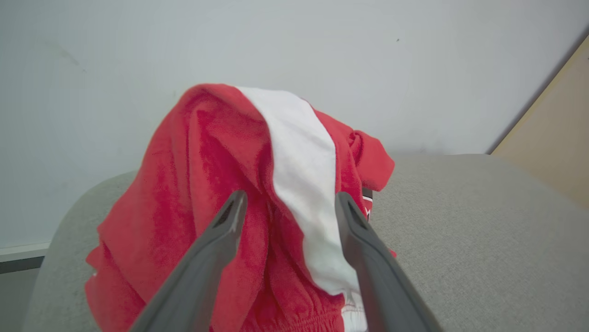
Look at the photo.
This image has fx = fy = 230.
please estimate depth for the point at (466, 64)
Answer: 19.9 in
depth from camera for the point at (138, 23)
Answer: 10.6 in
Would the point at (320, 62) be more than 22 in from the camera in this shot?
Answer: no
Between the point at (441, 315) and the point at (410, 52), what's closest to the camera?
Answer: the point at (441, 315)
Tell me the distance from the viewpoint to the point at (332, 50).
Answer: 15.0 in
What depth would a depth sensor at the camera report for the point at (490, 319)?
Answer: 7.2 in
